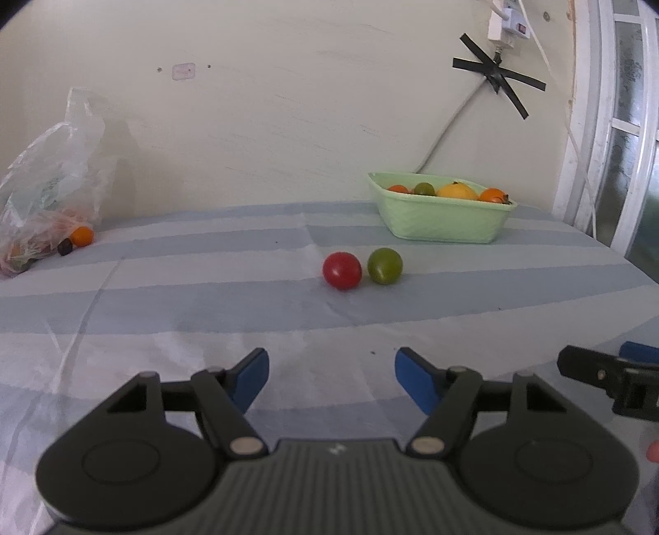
the red tomato at 342,268_width: 29 millimetres
the green tomato at 385,262 est. width: 28 millimetres
the blue-and-white striped cloth depth: 220 millimetres
direct distance the red tomato at 342,268–the blue-and-white striped cloth at 175,296: 135 millimetres
